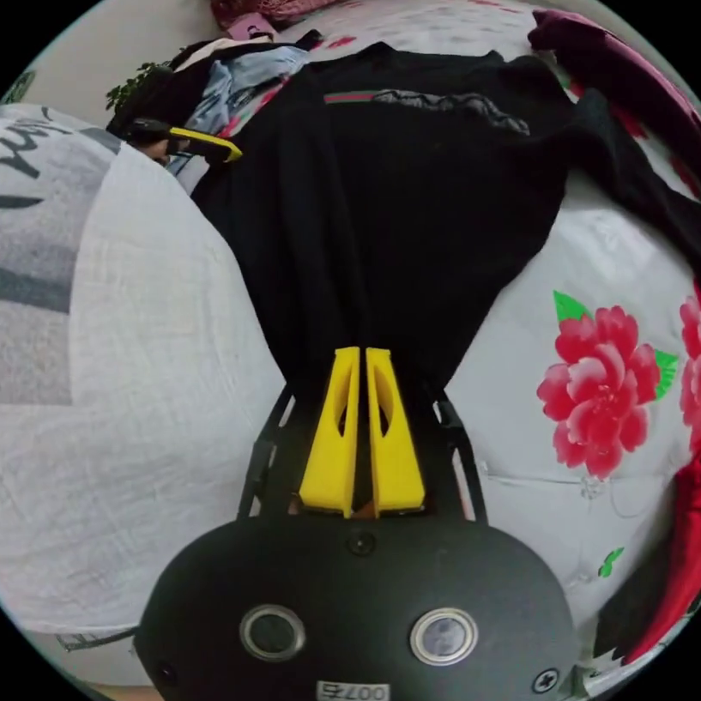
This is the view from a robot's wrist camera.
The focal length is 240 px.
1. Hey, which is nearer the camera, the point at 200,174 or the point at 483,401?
The point at 483,401.
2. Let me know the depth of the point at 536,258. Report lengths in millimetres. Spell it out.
One hundred eighty millimetres.
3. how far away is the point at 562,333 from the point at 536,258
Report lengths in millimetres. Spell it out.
Seventy-four millimetres.
